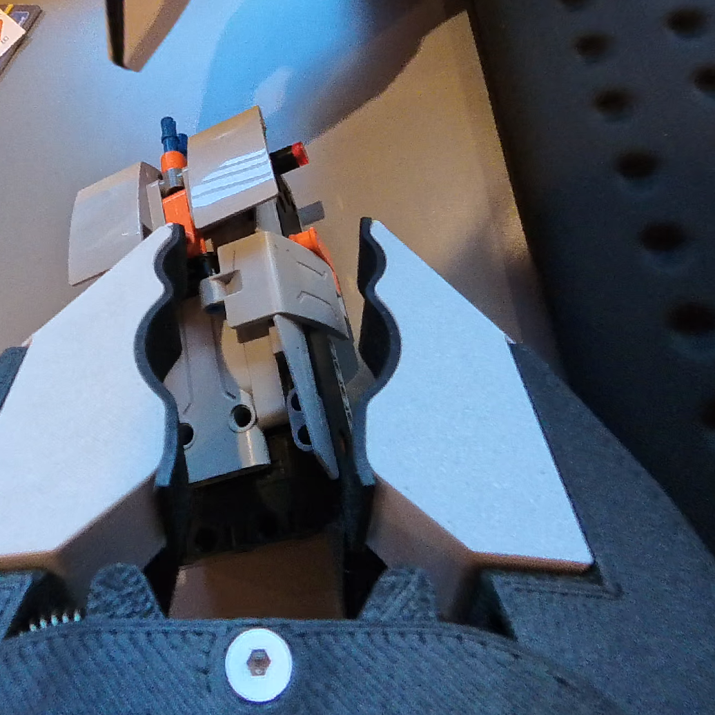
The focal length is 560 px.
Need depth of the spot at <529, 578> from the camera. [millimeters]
Looking through the camera, the spot at <529, 578> is about 68 mm away.
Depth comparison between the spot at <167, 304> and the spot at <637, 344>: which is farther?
Measured from the camera, the farther of the spot at <167, 304> and the spot at <637, 344> is the spot at <637, 344>.
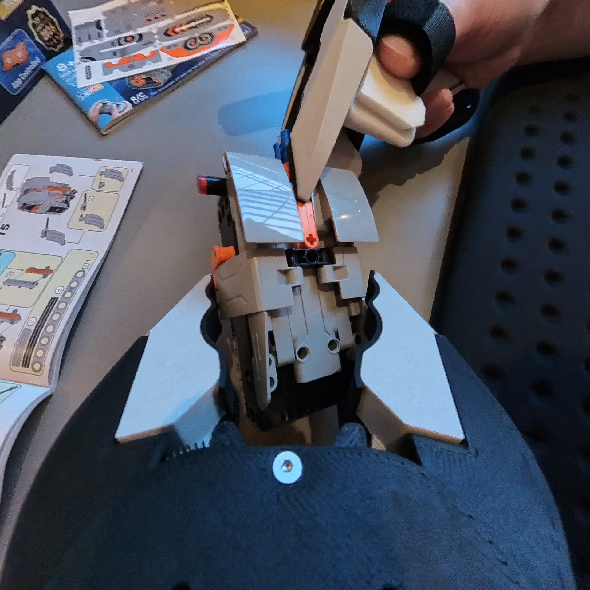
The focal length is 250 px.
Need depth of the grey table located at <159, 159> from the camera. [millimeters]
Looking through the camera, the grey table located at <159, 159> is about 214 mm away.
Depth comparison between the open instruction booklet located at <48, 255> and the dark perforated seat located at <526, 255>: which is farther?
Measured from the camera, the farther of the open instruction booklet located at <48, 255> and the dark perforated seat located at <526, 255> is the open instruction booklet.
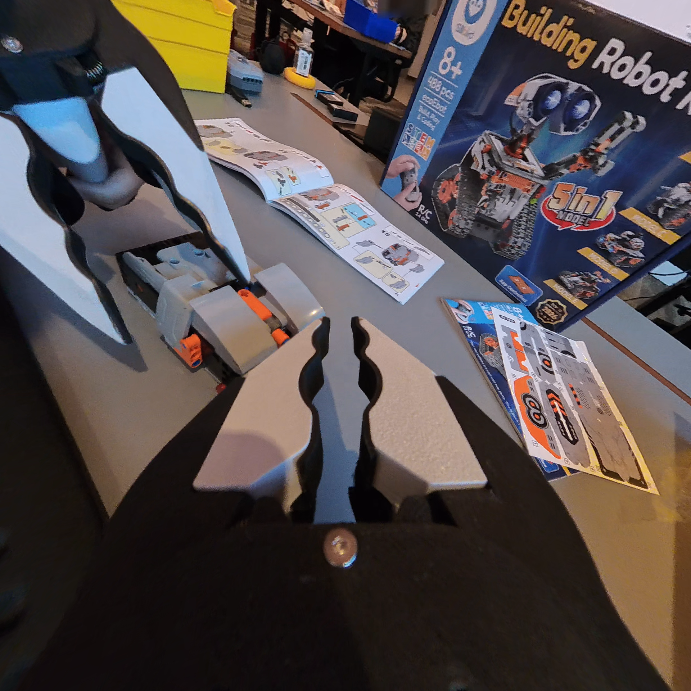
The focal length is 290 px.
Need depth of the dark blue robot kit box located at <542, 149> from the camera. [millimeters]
Looking through the camera, the dark blue robot kit box located at <542, 149> is about 287 mm away.
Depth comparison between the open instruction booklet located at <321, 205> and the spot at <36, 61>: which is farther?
Measured from the camera, the farther of the open instruction booklet located at <321, 205> and the spot at <36, 61> is the open instruction booklet located at <321, 205>.
